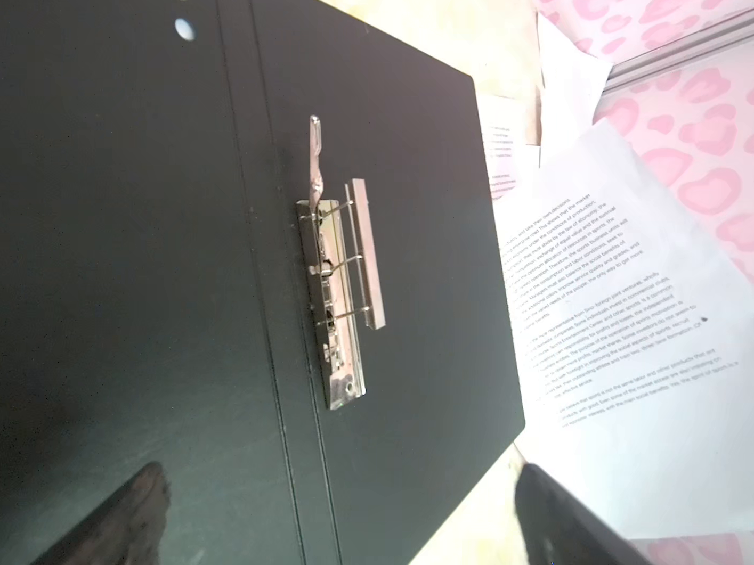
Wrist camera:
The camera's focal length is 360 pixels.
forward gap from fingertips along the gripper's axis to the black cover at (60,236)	4.4 cm
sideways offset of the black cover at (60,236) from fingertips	Left: 8.4 cm
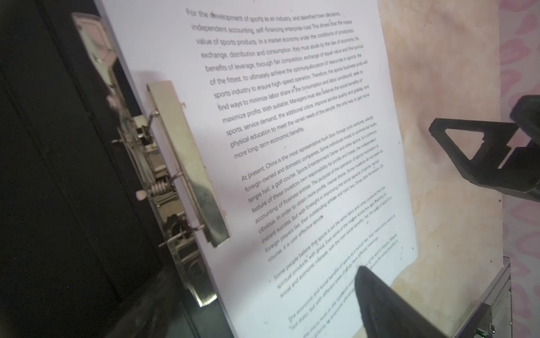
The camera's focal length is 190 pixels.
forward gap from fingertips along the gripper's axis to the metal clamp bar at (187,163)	2.2 cm
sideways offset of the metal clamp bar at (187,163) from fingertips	Left: 3.5 cm
